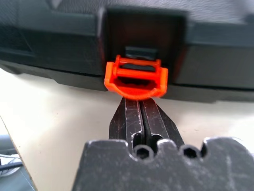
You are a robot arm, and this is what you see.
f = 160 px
What depth would a depth sensor at the camera report for the surface at (x=121, y=73)?
[A] 5 in
[B] 3 in

B

What depth would a depth sensor at the camera report for the little orange latch located at (x=135, y=77)?
[A] 6 in
[B] 3 in

B

What depth would a depth sensor at the camera report for the surface at (x=183, y=88)?
[A] 2 in
[B] 3 in

B

What depth would a depth sensor at the camera report for the surface at (x=178, y=168)? Roughly is fine.

2 in

